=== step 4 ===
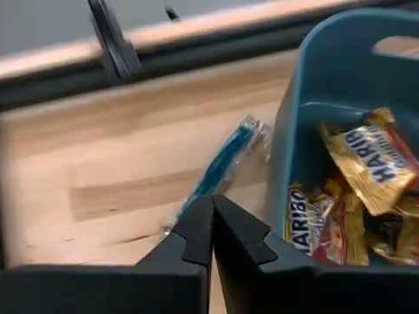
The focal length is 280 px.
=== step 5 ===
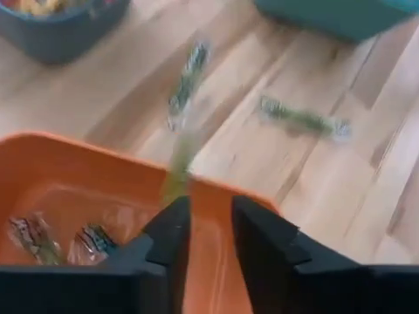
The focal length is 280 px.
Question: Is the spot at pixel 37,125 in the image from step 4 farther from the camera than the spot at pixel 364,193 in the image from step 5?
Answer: No.

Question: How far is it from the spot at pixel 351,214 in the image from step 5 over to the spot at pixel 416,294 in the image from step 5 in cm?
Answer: Approximately 33.0 centimeters.

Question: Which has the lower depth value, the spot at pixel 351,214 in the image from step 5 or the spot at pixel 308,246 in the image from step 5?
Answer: The spot at pixel 308,246 in the image from step 5.

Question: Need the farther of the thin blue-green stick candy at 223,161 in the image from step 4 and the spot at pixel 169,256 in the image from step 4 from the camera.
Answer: The thin blue-green stick candy at 223,161 in the image from step 4.

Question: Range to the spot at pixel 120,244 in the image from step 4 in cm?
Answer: Approximately 20.0 centimeters.

